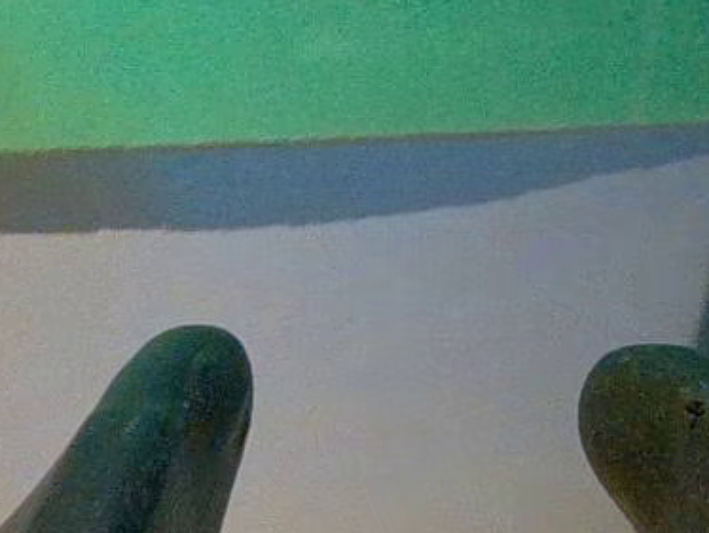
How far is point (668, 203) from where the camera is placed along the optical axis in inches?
19.44

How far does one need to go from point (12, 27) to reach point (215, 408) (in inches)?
17.28

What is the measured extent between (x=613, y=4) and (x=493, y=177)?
0.121 meters

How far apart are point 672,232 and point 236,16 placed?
30.6cm

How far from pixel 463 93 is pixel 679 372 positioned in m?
0.385

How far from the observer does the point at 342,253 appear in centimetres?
52.9

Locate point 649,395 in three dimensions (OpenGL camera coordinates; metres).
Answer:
(0.035, -0.015, -0.089)

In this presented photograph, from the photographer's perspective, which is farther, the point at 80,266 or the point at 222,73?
the point at 80,266

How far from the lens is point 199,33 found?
44.7 cm

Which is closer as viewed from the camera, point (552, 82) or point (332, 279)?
point (552, 82)

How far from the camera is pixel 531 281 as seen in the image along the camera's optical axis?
1.737 feet

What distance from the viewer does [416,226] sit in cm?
51.5

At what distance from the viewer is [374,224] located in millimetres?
516

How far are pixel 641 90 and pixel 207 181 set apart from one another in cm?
27.4

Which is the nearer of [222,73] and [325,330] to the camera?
[222,73]

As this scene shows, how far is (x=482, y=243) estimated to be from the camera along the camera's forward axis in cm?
51.8

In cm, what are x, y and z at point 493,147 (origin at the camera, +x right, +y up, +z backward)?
(8.6, 7.4, -48.3)

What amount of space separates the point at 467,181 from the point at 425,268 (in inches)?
2.75

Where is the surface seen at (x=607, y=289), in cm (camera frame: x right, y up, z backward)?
(17.5, -1.6, -52.9)

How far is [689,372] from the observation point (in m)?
0.086

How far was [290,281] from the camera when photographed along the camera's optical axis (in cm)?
54.3
